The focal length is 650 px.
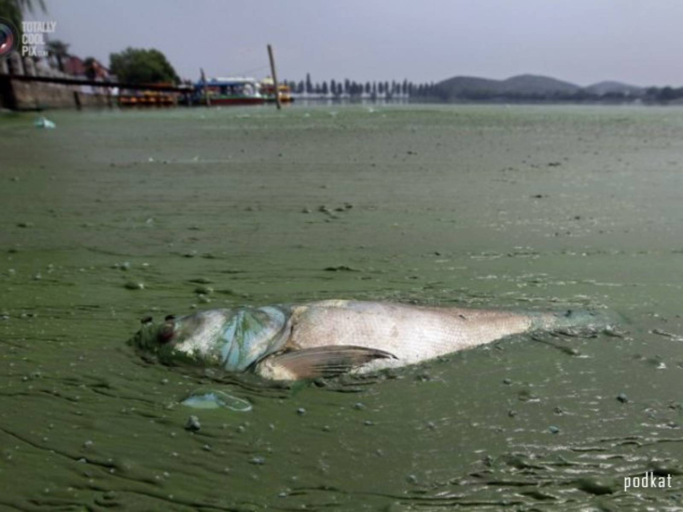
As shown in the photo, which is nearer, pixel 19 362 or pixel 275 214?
pixel 19 362

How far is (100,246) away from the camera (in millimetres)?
5102

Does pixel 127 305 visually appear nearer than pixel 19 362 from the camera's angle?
No

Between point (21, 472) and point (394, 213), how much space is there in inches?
184

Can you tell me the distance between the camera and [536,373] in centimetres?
292

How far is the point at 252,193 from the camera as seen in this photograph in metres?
7.41

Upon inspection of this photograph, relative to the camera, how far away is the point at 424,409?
2.60m

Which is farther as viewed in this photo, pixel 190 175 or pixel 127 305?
pixel 190 175

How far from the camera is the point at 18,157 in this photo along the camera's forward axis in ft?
34.5

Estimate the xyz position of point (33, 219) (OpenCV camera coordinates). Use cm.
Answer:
(-284, -33, 603)

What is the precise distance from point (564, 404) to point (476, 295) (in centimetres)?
136

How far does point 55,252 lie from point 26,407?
2647 mm

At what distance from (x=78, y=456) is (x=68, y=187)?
615cm

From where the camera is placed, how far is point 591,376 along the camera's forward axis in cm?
289

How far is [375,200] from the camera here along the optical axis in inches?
277

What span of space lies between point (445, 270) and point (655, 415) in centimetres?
211

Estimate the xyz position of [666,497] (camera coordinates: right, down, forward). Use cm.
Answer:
(101, 75, 203)

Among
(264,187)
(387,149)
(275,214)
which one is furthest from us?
(387,149)

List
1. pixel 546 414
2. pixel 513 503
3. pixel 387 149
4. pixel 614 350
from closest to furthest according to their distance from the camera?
pixel 513 503, pixel 546 414, pixel 614 350, pixel 387 149

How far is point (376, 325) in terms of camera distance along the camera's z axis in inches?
122

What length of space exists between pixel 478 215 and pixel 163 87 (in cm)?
3387

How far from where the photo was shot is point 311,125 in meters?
20.6

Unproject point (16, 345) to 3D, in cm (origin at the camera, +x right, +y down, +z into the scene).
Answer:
(-158, 44, 317)
